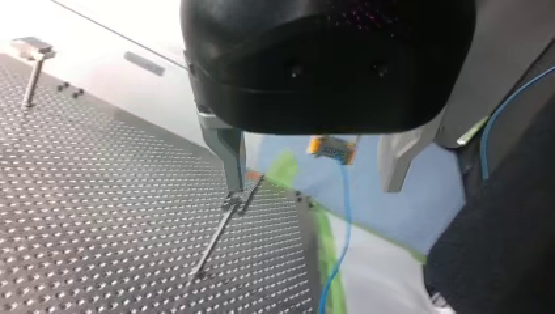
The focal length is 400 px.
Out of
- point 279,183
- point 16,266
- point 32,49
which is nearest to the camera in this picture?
point 16,266

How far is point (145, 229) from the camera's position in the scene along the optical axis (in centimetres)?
54.2

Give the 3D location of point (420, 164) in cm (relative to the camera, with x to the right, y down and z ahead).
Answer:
(45.0, -1.7, 129.2)

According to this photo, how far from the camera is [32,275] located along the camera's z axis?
0.40 m

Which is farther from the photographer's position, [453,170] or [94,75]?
[453,170]

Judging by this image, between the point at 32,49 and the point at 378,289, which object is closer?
the point at 32,49

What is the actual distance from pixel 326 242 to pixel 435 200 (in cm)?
57.6

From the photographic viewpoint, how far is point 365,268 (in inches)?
30.83

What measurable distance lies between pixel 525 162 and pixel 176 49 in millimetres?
1018

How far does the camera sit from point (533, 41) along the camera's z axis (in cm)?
120.6

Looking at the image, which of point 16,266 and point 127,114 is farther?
point 127,114

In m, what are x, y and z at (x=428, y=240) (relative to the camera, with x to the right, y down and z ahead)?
(0.407, 0.196, 1.108)

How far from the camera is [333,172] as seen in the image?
1.17 metres

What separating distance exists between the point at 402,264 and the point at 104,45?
1037mm

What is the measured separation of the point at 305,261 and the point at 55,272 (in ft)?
1.27

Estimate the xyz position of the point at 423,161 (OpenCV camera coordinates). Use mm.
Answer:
(462, -26, 1302)

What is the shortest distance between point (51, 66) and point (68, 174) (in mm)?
790

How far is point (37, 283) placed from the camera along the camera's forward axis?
1.282 feet

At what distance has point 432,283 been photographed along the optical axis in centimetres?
90.0

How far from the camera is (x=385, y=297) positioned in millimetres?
732

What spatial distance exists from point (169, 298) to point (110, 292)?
0.215 feet

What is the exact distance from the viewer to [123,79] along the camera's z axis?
1.24 metres

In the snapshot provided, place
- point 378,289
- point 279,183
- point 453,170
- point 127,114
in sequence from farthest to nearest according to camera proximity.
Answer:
point 453,170, point 279,183, point 127,114, point 378,289
